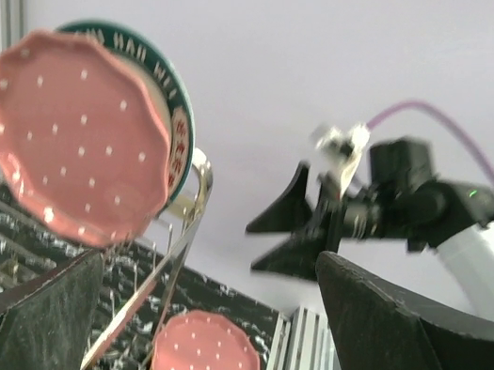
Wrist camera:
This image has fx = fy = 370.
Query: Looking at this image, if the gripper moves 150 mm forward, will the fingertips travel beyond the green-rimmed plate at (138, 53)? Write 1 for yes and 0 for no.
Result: 0
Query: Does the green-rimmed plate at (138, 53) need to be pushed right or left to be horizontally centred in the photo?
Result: right
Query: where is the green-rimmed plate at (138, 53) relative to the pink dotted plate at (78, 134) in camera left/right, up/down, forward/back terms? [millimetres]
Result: 59 mm to the right, 72 mm up and 10 mm back
